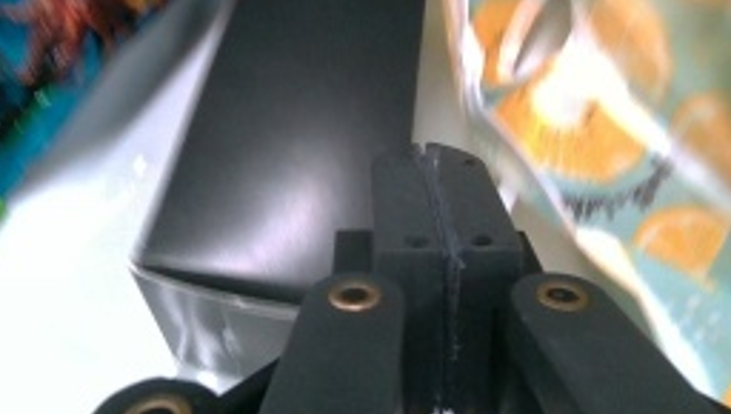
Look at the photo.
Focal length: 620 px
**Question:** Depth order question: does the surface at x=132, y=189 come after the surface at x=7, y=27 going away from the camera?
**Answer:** yes

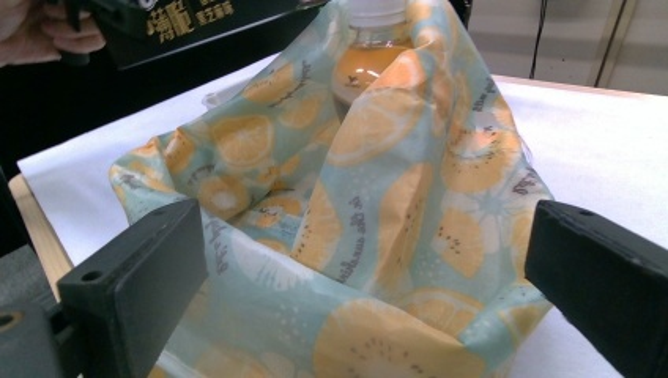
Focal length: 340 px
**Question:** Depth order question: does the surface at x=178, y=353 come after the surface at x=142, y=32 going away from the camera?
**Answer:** no

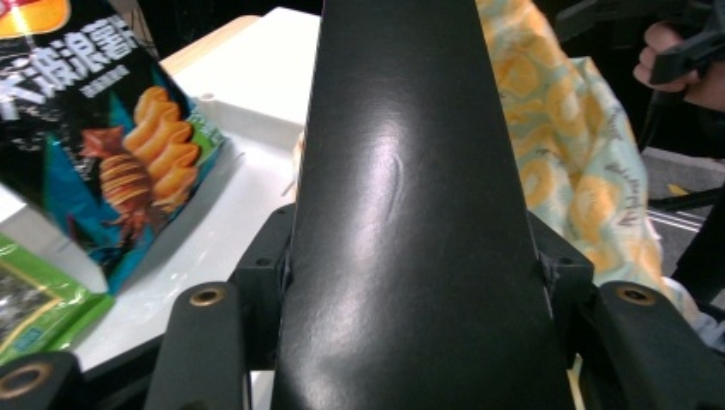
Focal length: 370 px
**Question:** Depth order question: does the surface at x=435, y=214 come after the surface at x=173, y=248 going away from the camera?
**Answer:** no

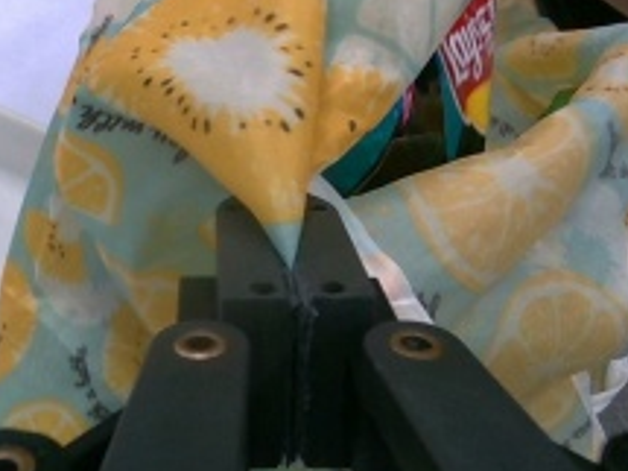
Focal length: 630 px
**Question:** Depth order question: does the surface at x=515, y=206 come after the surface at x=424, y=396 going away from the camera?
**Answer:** yes

